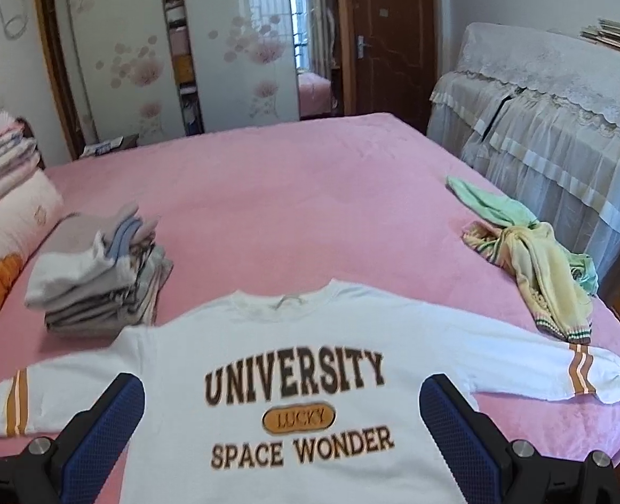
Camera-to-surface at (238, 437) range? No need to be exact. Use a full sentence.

The estimated depth of the surface at (238, 437) from the camera is 374 mm.

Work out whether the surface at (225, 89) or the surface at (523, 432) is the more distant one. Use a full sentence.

Looking at the surface at (225, 89) and the surface at (523, 432), the one further back is the surface at (225, 89).

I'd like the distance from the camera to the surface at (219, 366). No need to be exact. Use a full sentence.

From the viewpoint of this photo, the surface at (219, 366) is 464 mm away.

